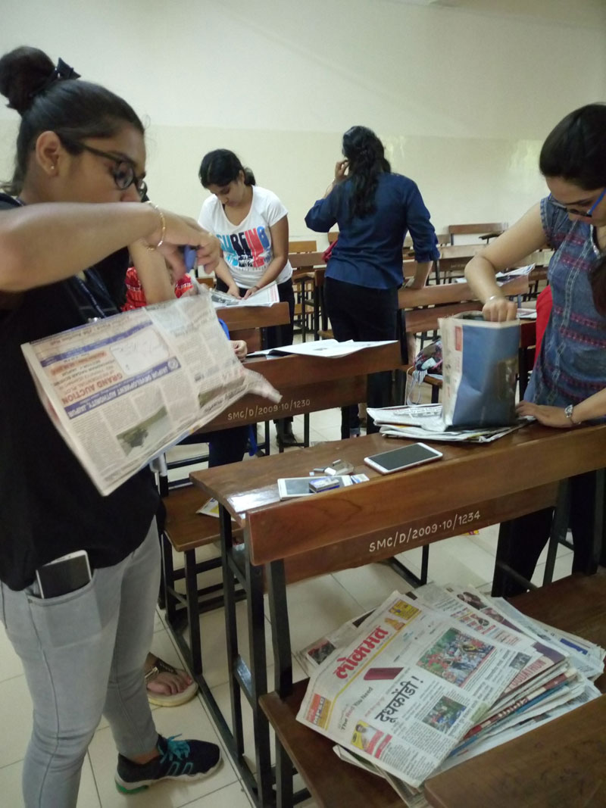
Which one's longer overall, the white smartphone located at (x=402, y=458) or the black sneaker located at (x=169, y=764)? the black sneaker
The black sneaker located at (x=169, y=764): how wide in m? 0.10 m
